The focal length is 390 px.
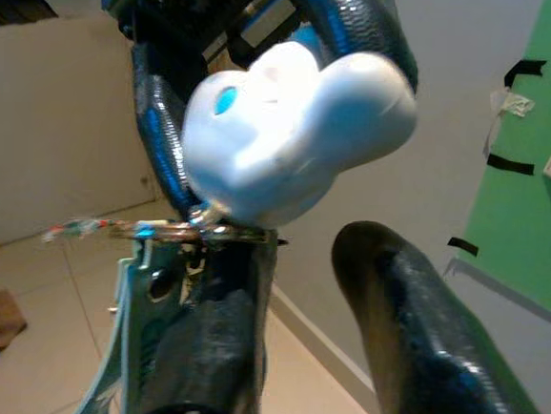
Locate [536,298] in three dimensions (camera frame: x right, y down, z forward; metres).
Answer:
(0.361, 0.126, 0.527)

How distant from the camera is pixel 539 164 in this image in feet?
1.528

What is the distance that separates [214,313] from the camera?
0.063 meters

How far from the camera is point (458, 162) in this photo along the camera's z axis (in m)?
0.560

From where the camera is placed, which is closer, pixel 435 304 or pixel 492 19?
pixel 435 304

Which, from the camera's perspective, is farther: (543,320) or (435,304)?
(543,320)

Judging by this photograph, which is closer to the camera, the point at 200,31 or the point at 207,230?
the point at 207,230

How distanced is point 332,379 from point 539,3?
0.906 meters

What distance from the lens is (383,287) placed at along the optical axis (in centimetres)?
7.1

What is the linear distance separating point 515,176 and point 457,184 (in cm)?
8.8

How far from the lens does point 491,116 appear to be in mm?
498

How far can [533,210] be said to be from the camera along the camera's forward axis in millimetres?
491

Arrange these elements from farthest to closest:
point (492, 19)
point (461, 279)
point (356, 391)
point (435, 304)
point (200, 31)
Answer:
point (356, 391)
point (461, 279)
point (492, 19)
point (200, 31)
point (435, 304)

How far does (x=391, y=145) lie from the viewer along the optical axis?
0.234 ft

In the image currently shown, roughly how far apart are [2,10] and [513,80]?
511 millimetres

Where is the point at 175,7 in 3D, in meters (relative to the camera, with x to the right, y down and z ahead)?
(-0.034, -0.068, 0.128)

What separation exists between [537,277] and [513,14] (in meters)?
0.337

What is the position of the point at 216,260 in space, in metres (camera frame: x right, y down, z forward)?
(-0.011, 0.010, 0.074)

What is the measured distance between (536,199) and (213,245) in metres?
0.533

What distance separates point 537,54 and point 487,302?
36.4 cm

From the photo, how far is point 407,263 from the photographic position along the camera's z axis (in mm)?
73

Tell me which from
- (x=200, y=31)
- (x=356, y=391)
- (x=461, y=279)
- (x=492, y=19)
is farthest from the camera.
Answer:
(x=356, y=391)

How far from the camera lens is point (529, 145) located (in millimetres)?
469
